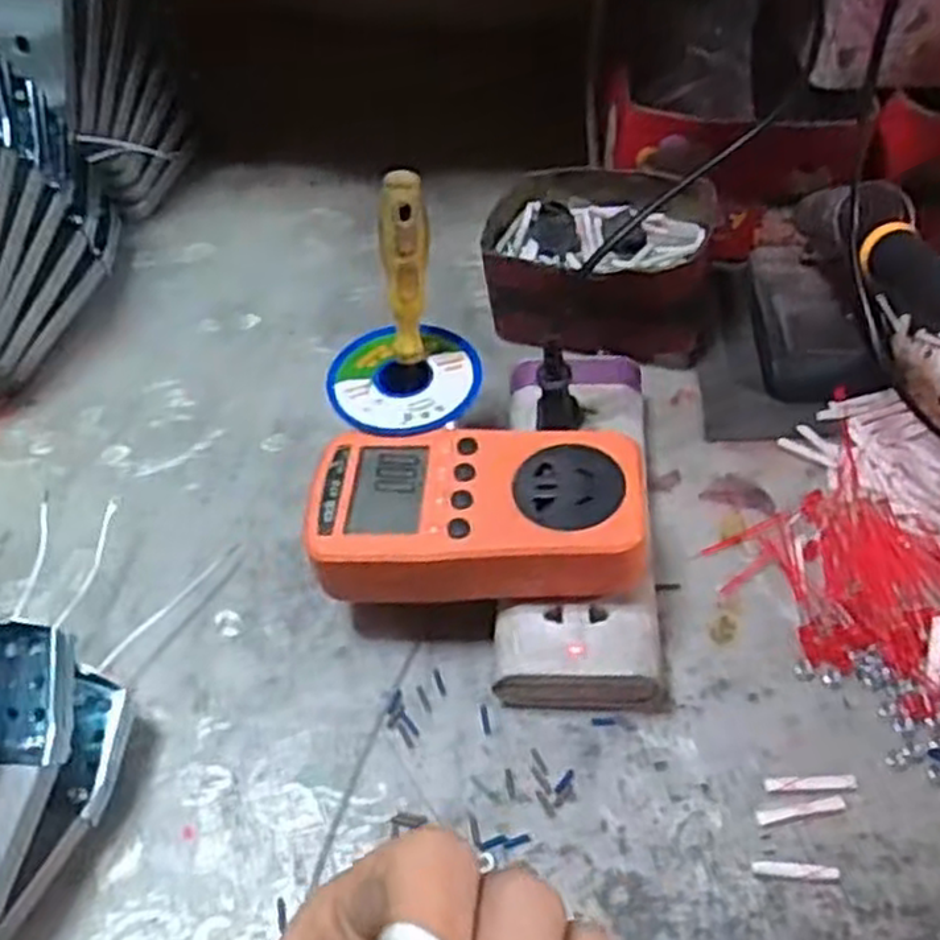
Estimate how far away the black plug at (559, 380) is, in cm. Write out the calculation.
Edge pixels: (553, 342), (553, 430)
Actual size ≈ 3.9 cm
Size in pixels = 430 − 342 = 88 px
Focal length ≈ 920 px
Depth = focal length × actual size / size in pixels = 920 × 3.9 / 88 = 40.8 cm
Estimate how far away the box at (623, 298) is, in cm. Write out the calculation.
Edge pixels: (483, 267), (710, 267)
Actual size ≈ 12.2 cm
Size in pixels = 710 − 483 = 227 px
Depth = focal length × actual size / size in pixels = 920 × 12.2 / 227 = 49.4 cm
